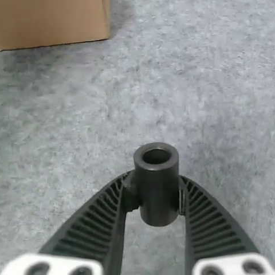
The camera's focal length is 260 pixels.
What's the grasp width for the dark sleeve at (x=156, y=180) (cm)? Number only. 2.5
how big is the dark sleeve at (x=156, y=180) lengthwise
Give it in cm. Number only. 4.1
